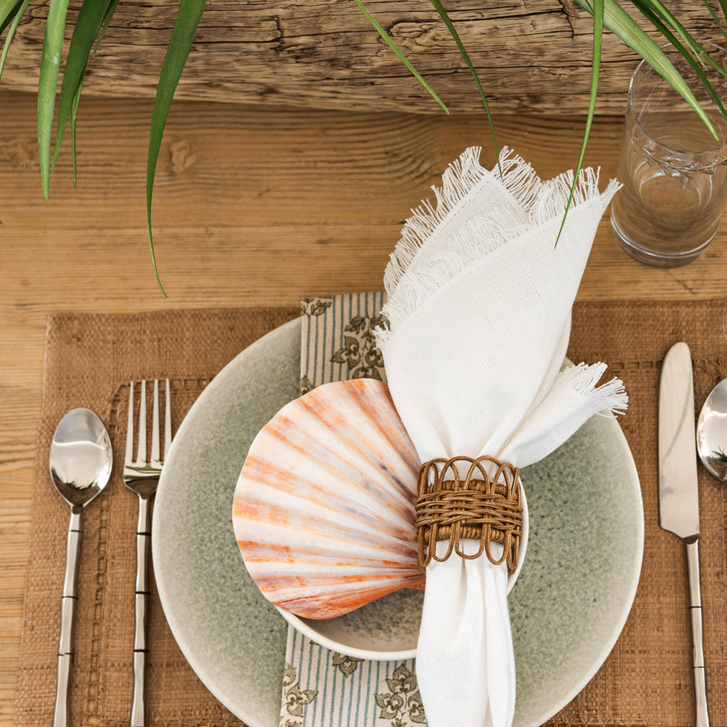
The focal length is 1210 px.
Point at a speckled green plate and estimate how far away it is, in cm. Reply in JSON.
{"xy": [253, 630], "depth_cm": 68.4}
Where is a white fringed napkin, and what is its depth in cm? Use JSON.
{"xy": [487, 402], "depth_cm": 63.8}
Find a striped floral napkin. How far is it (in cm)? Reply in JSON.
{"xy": [331, 680], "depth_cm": 67.4}
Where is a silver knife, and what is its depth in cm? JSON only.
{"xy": [682, 493], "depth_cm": 70.9}
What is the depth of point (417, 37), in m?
0.722
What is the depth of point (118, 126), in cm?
79.3
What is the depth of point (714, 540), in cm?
71.1
